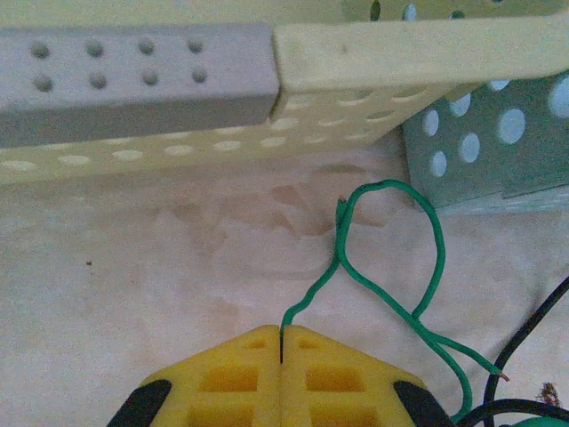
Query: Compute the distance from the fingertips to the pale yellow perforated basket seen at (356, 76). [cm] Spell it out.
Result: Seven centimetres.
